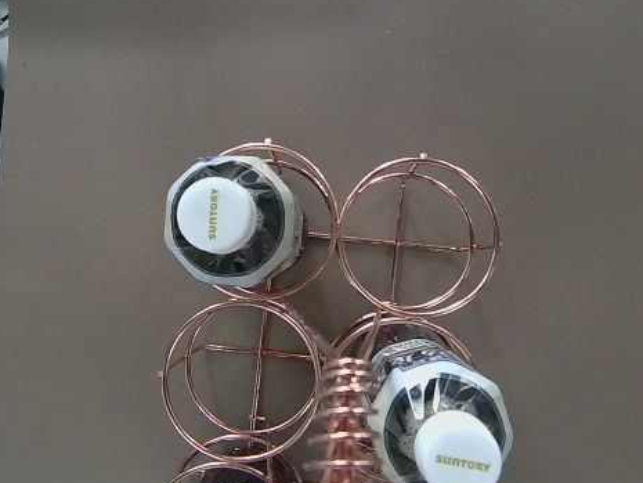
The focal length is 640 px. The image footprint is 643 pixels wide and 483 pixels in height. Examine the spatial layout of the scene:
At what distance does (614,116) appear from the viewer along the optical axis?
470 millimetres

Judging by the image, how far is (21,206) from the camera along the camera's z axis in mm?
466

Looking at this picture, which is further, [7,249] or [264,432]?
[7,249]

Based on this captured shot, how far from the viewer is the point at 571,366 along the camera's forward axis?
463 millimetres

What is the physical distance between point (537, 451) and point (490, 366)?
6.6 centimetres

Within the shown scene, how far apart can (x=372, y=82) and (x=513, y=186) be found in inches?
4.96

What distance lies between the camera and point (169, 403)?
0.449m

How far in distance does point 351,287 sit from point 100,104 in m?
0.231

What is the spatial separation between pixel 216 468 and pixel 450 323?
0.190 metres

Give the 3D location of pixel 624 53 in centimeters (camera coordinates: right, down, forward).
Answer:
(21.8, -13.6, 47.2)

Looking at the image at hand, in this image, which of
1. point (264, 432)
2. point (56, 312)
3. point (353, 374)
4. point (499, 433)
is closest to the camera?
point (499, 433)

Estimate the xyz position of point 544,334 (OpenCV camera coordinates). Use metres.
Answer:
(0.156, 0.065, 0.464)

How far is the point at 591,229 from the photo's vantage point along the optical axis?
467mm

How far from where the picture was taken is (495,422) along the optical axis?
27.3cm

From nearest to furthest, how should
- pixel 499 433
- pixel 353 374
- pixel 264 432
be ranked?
pixel 499 433 → pixel 353 374 → pixel 264 432

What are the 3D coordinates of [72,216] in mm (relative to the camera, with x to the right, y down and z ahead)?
(-184, -18, 466)

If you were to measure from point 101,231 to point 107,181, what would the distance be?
37 millimetres

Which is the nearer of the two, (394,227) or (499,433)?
(499,433)

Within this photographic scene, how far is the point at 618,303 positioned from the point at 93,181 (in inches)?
15.22

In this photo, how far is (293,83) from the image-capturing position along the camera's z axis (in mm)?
471

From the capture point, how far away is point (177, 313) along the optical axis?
46.4 centimetres

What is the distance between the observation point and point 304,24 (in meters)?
0.473

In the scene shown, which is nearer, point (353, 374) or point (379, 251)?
point (353, 374)
